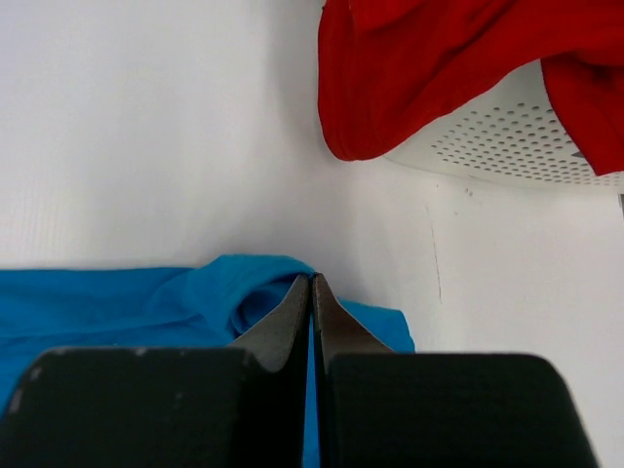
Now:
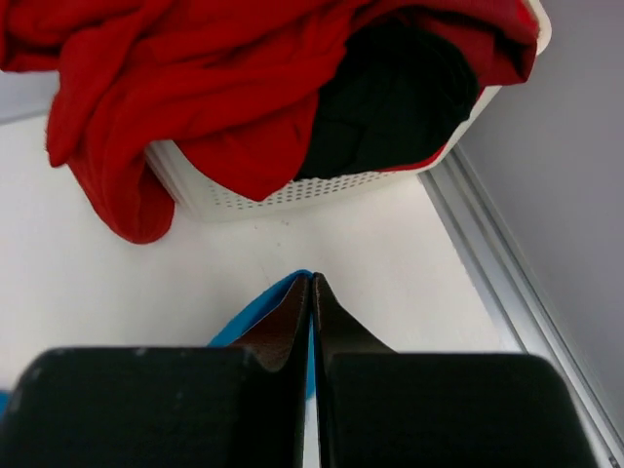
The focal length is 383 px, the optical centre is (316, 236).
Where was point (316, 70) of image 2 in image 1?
out of view
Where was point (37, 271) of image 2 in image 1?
[199, 143]
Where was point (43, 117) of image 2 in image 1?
out of view
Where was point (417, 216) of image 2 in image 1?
[605, 240]
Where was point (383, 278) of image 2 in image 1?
[550, 292]
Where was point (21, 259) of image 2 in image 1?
[186, 124]
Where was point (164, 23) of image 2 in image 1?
out of view
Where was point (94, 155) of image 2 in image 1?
[435, 39]
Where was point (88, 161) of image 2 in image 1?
[408, 43]
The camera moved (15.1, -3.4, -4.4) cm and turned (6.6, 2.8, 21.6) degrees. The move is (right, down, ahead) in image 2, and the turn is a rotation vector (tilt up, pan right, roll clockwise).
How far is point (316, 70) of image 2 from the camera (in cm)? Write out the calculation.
Same point in image 1: out of view, so can't triangulate
Estimated depth ≈ 20.9 cm
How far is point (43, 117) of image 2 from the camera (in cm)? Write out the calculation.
Same point in image 1: out of view, so can't triangulate
Estimated depth ≈ 46.2 cm
